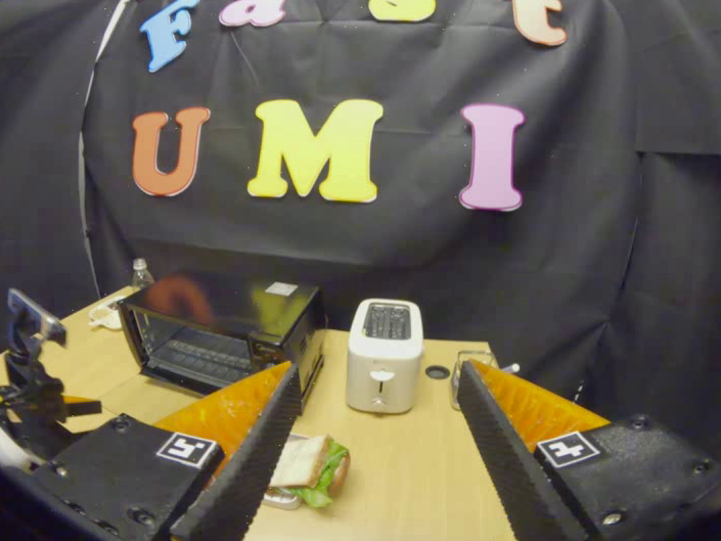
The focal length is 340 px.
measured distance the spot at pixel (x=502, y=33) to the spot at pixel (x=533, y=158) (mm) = 416
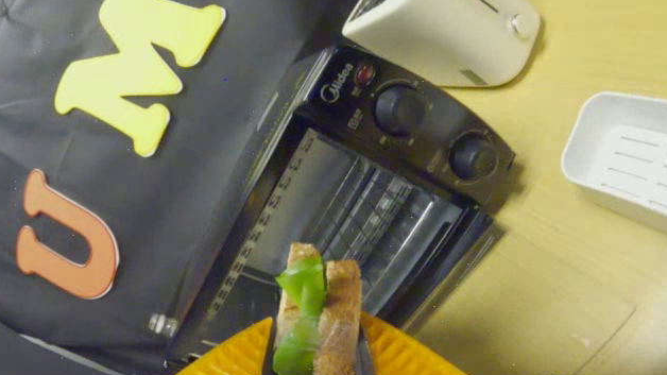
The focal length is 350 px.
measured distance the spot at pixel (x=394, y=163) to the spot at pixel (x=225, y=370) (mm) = 164
